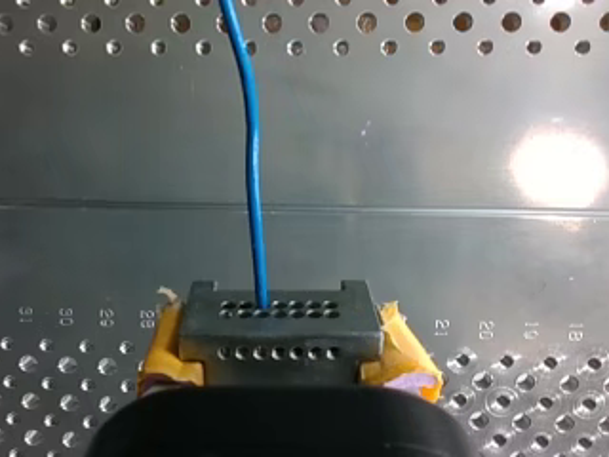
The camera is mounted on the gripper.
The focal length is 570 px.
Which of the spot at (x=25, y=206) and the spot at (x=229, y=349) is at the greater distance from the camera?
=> The spot at (x=25, y=206) is farther.
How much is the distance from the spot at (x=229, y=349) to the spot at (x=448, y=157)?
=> About 6.7 inches, straight-line.
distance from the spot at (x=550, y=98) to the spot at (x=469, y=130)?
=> I get 1.4 inches.
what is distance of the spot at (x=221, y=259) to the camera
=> I'd estimate 10.5 inches.
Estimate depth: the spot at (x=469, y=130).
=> Looks like 10.1 inches.
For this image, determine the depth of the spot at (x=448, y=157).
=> 10.2 inches.
